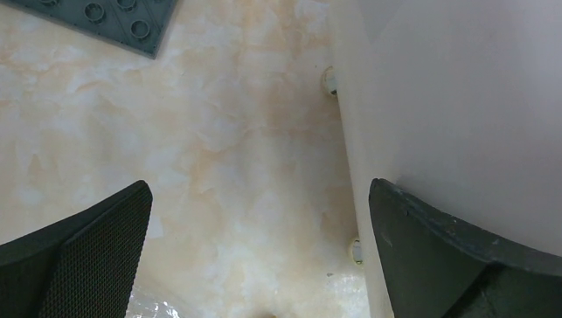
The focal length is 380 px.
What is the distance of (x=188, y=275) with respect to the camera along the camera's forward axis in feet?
0.867

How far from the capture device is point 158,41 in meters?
0.253

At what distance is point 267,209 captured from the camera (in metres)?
0.278

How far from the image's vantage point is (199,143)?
0.268 metres

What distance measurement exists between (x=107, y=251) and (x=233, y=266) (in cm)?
17.6

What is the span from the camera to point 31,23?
0.243 m

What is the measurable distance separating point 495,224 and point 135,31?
0.242 m

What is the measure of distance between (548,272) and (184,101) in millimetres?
237

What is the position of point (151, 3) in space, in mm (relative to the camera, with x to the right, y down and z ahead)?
(-92, -110, 256)

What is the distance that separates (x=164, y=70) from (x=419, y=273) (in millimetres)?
219

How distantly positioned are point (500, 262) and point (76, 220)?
0.099 meters

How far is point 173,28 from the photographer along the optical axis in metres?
0.265

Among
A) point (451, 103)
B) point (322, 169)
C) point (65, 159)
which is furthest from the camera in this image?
point (322, 169)

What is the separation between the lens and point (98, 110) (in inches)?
9.93

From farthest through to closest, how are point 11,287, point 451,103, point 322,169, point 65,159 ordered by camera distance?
point 322,169, point 65,159, point 451,103, point 11,287

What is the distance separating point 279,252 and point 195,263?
61 mm

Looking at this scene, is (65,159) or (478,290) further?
(65,159)

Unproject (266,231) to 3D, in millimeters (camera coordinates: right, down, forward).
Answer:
(-11, 53, 278)

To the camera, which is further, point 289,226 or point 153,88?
point 289,226

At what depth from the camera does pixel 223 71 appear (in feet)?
0.896

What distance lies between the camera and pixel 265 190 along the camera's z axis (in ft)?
0.913

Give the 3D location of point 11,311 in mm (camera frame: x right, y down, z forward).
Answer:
(-47, 26, 63)

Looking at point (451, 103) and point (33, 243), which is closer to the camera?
point (33, 243)
